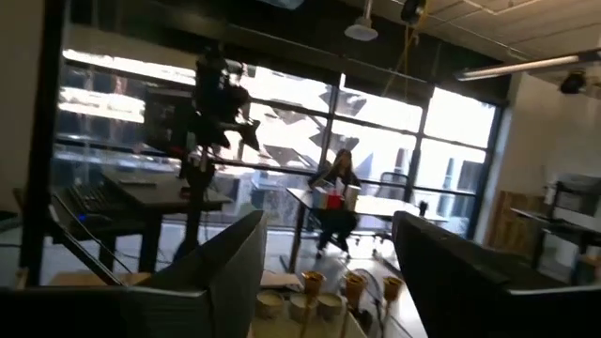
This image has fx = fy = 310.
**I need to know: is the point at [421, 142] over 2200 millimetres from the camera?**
yes

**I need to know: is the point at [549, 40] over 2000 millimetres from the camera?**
yes

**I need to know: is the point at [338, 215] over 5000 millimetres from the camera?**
no

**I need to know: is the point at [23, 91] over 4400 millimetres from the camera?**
no

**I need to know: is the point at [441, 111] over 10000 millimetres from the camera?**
no

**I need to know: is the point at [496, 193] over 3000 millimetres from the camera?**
yes

